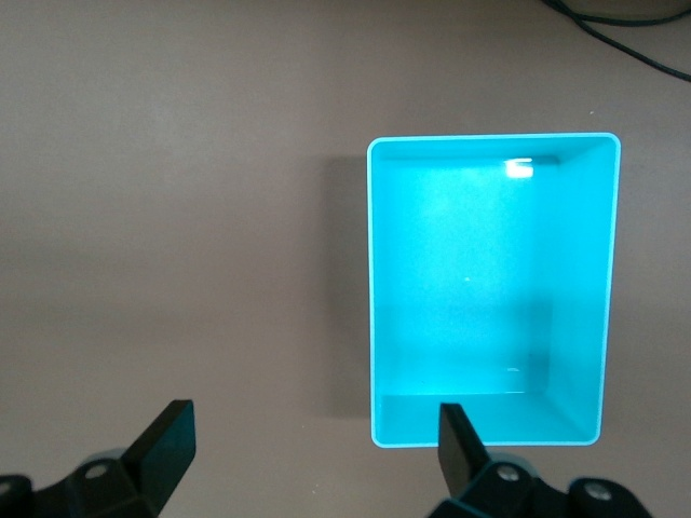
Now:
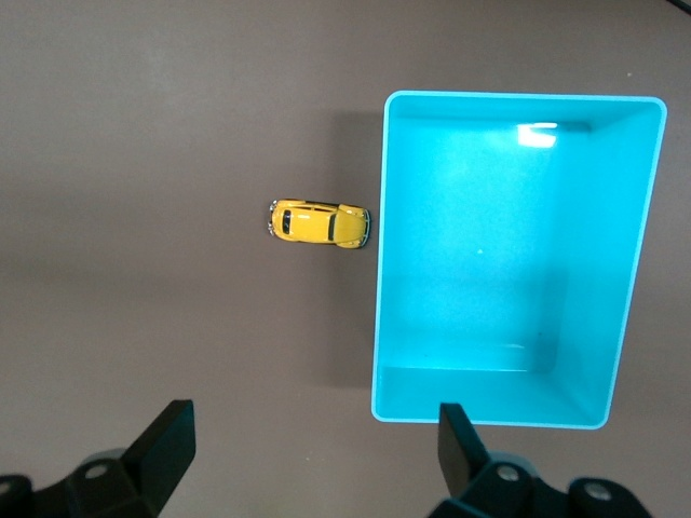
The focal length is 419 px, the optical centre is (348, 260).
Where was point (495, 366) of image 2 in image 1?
[489, 389]
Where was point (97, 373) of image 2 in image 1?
[104, 415]
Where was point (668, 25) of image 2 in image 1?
[618, 69]
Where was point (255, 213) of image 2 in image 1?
[254, 252]
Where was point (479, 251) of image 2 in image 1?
[466, 279]
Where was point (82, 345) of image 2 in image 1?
[90, 387]
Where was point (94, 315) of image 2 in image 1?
[102, 357]
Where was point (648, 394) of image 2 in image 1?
[641, 410]
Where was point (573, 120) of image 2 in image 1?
[543, 154]
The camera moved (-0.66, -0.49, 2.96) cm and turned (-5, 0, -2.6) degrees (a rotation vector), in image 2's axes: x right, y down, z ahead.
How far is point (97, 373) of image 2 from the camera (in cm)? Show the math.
In image 1: (104, 415)
Lens distortion: small
With the camera's turn undone = (104, 415) rotated by (5, 0, 2.6) degrees = (105, 364)
Parallax in y = 364 - 373 = -9 px, too small to triangulate
Estimated depth: about 54.3 cm
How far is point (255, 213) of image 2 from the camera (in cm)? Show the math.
In image 1: (254, 252)
Lens distortion: small
With the camera's turn undone = (254, 252) rotated by (5, 0, 2.6) degrees = (255, 211)
Parallax in y = 211 - 213 = -2 px, too small to triangulate
Estimated depth: about 48.8 cm
